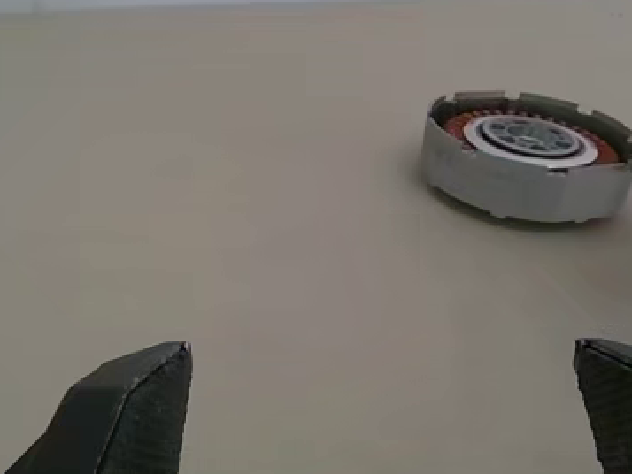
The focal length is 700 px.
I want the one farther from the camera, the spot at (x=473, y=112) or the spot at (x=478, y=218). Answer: spot at (x=473, y=112)
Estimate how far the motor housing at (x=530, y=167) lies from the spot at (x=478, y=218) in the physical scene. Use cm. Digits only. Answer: 3.4
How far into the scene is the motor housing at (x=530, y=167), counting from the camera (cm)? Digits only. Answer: 30.4
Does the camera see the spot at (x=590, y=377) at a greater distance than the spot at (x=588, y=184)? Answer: Nope
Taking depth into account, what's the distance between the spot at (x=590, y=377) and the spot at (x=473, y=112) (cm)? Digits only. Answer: 29.1
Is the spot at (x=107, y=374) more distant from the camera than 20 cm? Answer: Nope
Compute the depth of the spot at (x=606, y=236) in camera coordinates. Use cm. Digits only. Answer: 31.6
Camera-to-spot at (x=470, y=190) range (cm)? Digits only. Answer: 32.2
